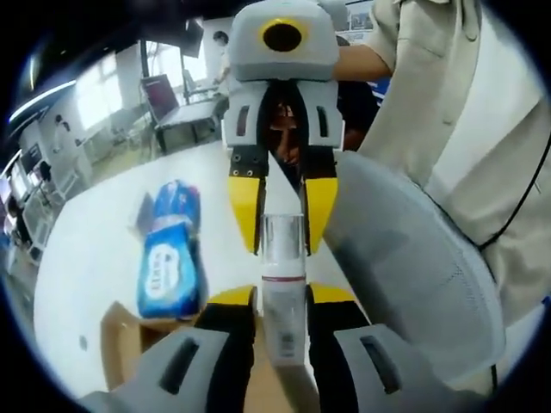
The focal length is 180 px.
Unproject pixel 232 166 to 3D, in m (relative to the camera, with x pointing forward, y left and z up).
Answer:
(0.110, 0.032, 0.024)

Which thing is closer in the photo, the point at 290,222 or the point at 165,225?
the point at 290,222

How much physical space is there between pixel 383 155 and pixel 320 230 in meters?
0.24

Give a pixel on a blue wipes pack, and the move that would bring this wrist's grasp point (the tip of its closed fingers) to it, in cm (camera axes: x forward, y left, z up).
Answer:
(170,262), offset (13.3, 18.9, -4.9)

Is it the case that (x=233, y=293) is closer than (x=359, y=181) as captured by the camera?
Yes

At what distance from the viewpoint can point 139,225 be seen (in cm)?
29.7

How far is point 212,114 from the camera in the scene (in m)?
0.66

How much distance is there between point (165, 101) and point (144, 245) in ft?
2.50

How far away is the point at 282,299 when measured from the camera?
0.328ft

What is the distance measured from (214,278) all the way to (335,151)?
274 mm

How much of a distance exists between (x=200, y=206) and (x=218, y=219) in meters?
0.07

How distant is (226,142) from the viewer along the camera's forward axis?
11.4 centimetres

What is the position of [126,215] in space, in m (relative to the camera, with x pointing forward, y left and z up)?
(0.382, 0.447, -0.030)

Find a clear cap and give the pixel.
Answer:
(282, 238)

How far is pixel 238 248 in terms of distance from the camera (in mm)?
324

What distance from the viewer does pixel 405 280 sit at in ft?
0.72

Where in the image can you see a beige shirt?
(422, 95)

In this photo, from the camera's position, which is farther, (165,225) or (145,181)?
(145,181)

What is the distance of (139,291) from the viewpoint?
21.1cm

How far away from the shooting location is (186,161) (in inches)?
22.31
